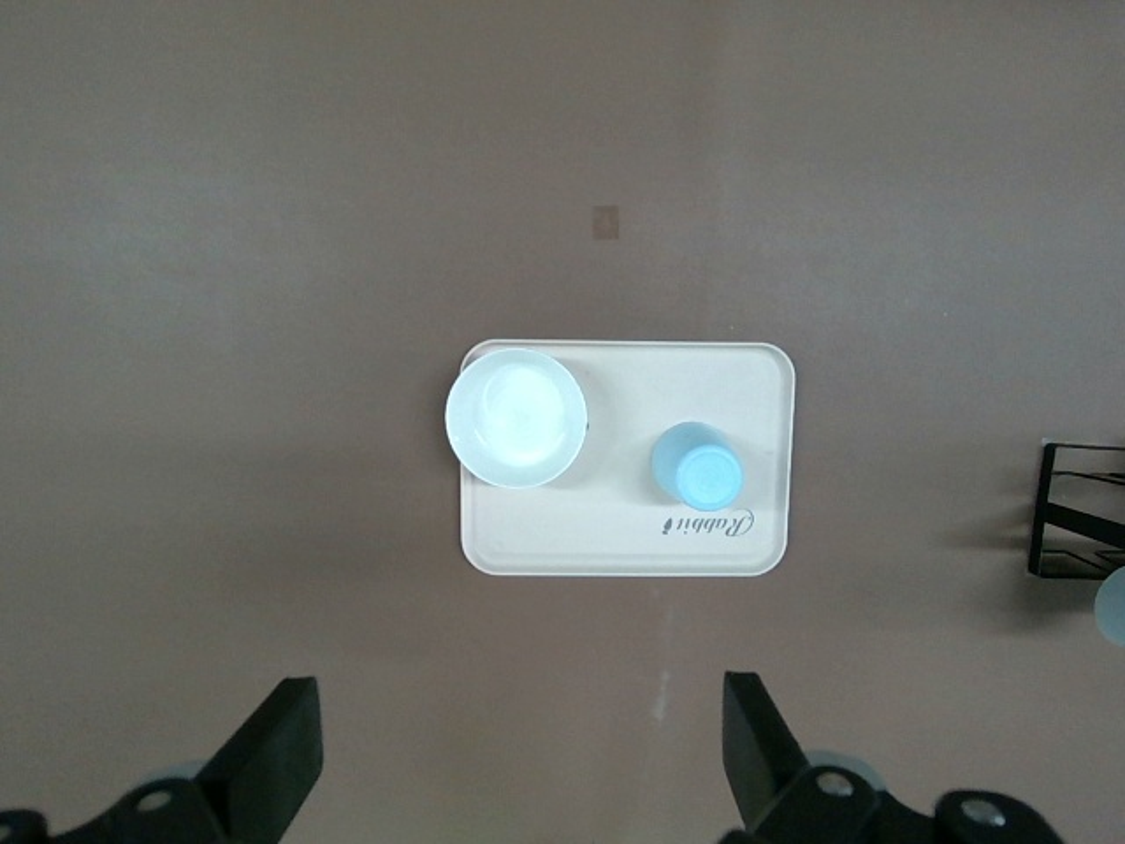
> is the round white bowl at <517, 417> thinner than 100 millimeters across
No
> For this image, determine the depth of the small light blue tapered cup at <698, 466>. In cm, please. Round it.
55 centimeters
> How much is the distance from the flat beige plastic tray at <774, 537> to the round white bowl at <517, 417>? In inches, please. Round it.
11 inches
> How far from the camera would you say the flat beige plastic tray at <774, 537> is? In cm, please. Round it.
65 centimeters
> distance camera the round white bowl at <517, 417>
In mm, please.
612 millimeters
